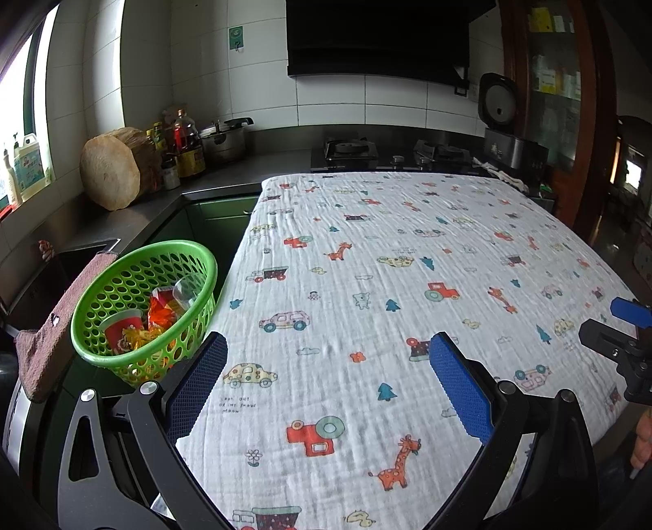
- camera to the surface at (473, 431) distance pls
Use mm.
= 60
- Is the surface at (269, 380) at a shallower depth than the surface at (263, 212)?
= yes
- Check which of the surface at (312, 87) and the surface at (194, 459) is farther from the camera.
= surface at (312, 87)
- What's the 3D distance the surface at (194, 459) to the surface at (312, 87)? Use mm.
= 1290
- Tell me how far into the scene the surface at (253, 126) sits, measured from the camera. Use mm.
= 1063
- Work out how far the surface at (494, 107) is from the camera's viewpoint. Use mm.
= 843
